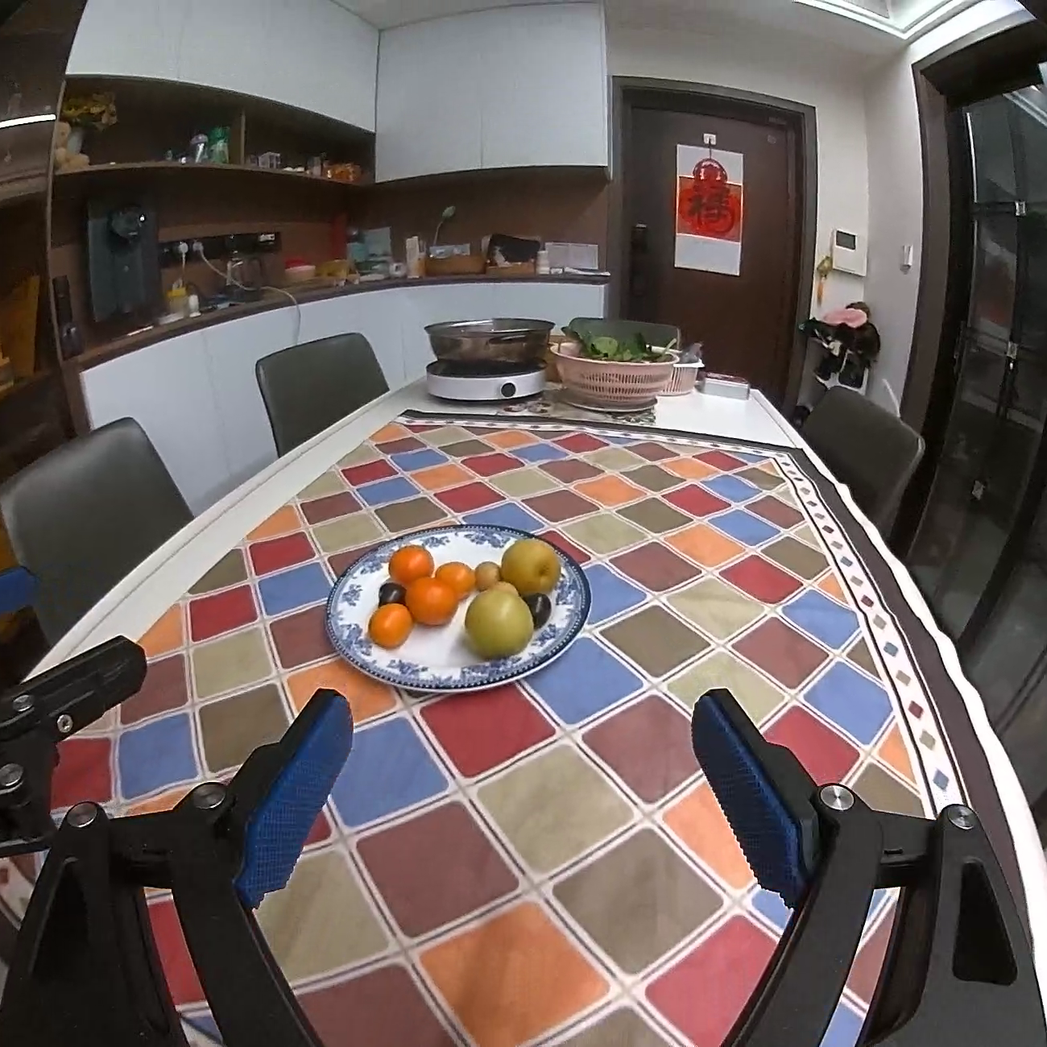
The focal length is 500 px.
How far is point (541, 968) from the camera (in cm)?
17.6
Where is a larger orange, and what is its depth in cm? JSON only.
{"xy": [432, 602], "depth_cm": 37.3}
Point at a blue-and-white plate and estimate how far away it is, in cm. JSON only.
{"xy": [436, 660], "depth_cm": 35.5}
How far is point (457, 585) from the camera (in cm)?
39.8
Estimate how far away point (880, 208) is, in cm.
135.5
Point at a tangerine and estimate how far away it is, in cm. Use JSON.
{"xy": [414, 561], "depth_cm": 41.6}
